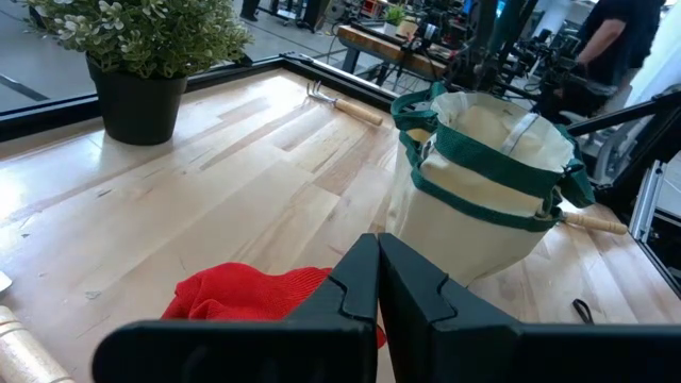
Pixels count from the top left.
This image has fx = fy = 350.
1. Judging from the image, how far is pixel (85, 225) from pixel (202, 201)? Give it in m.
Estimated: 0.094 meters.
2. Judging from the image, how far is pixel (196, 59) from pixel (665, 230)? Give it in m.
Estimated: 0.885 meters.
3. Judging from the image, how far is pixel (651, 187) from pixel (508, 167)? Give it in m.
Estimated: 0.606 meters.
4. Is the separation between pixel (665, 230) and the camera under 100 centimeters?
Yes.
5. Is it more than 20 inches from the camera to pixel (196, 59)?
No.
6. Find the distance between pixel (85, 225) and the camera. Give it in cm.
Estimated at 26.6 centimeters.
